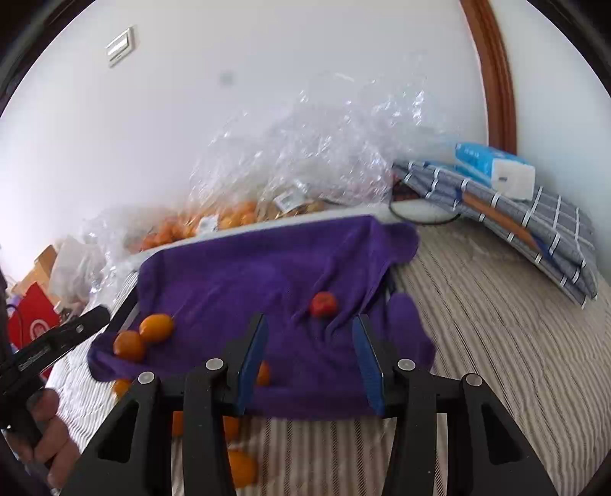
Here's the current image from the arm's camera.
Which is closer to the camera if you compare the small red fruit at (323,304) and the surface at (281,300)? The small red fruit at (323,304).
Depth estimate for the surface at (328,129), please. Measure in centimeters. 31.7 cm.
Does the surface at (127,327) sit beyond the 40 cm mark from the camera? No.
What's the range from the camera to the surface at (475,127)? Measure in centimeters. 37.1 cm.
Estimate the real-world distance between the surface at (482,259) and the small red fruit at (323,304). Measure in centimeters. 19.2 cm.
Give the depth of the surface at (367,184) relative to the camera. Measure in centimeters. 28.9 cm.
